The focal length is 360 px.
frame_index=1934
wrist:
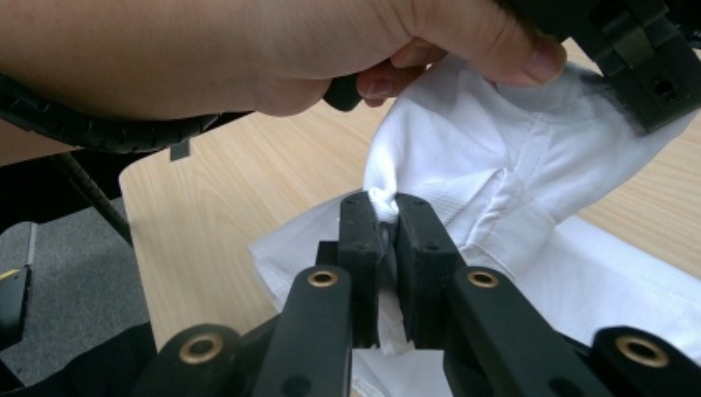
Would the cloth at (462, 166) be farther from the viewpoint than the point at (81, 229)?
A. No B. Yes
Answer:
A
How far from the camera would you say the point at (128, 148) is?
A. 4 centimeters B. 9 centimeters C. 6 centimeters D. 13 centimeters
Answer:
D
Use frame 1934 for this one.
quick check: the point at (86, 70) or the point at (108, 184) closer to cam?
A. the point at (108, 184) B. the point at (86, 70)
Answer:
B
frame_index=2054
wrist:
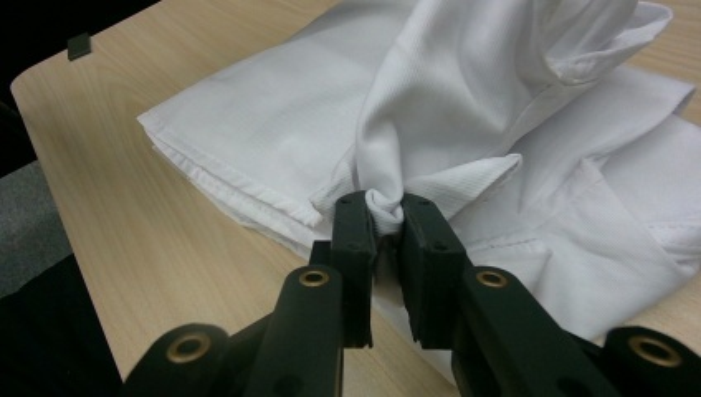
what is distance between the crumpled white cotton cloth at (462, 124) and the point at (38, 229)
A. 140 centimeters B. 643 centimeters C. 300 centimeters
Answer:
A
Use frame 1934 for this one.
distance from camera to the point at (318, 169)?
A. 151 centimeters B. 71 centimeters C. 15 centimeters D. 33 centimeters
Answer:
D
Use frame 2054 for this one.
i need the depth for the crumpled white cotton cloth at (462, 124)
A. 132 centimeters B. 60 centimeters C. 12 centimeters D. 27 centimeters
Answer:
C
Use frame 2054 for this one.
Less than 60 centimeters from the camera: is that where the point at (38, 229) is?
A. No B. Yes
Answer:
A
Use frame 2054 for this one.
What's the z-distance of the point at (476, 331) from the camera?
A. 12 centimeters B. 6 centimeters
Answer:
B
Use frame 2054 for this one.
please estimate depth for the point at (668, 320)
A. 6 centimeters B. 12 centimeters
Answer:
B
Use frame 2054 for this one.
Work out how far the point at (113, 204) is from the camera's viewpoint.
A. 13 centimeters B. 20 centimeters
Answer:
B
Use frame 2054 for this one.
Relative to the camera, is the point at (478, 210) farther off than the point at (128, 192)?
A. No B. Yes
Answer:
A
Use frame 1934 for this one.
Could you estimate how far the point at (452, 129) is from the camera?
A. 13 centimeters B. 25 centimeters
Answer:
A
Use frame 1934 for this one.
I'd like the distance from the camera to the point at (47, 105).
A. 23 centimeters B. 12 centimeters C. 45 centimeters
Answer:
B
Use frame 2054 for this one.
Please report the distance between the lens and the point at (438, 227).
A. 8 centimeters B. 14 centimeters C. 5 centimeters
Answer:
A
